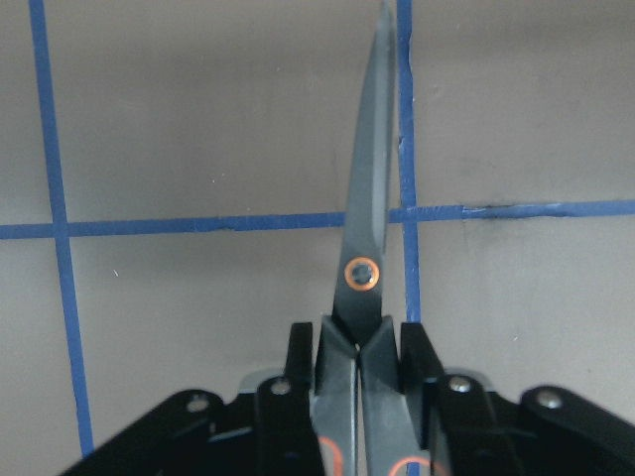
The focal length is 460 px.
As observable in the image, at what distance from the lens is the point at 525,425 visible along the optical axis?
0.104 meters

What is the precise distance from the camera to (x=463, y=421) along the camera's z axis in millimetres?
94

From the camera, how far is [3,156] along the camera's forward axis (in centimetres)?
32.0

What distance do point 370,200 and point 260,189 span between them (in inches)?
7.31

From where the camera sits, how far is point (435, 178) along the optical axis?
0.317m

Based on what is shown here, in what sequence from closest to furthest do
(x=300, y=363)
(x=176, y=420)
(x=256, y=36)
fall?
(x=176, y=420)
(x=300, y=363)
(x=256, y=36)

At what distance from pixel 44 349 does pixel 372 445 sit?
0.296 meters

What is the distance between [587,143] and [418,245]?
135 mm

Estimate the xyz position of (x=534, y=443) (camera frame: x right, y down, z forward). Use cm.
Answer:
(4.7, 4.6, 10.2)

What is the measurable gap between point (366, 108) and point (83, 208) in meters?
0.252

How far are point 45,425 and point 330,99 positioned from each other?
313mm

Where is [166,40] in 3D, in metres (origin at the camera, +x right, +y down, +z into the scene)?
(-0.106, -0.134, 0.312)

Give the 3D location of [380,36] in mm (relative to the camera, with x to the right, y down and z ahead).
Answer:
(20, -68, 156)

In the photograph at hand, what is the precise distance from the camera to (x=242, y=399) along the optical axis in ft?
0.363

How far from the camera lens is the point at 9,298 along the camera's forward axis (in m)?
0.328

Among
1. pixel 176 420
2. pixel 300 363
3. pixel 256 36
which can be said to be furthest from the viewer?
pixel 256 36

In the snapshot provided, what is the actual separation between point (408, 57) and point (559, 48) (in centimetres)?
10.2

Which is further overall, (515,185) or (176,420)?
(515,185)

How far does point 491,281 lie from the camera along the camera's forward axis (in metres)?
0.322

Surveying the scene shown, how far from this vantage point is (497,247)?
1.052 feet

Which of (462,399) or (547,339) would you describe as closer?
(462,399)

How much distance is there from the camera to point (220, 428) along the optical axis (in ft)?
0.336
